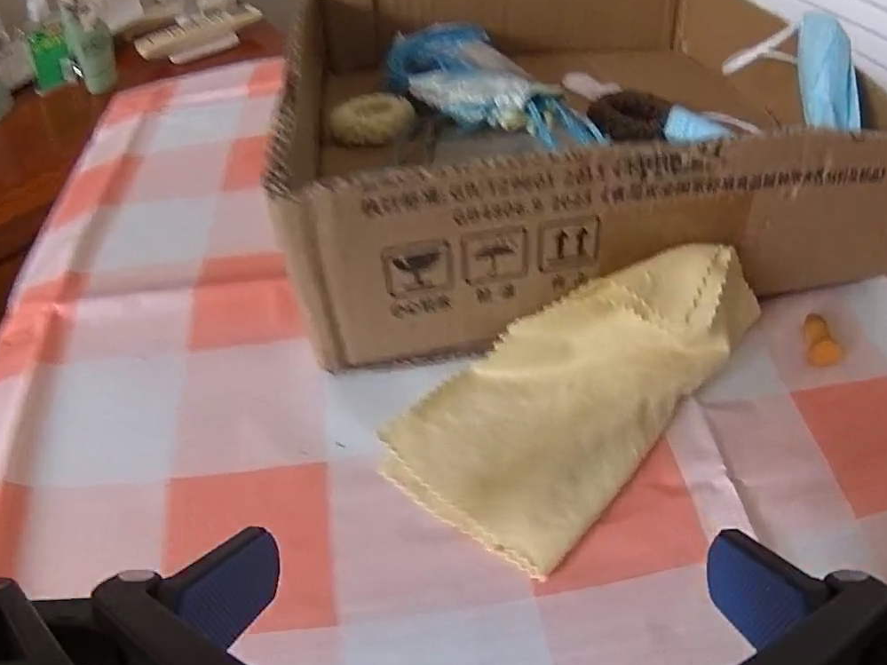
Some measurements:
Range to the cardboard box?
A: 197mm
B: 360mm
A
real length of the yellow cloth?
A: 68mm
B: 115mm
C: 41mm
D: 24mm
B
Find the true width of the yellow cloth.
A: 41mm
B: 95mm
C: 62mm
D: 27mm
C
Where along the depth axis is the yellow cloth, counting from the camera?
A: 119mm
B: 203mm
B
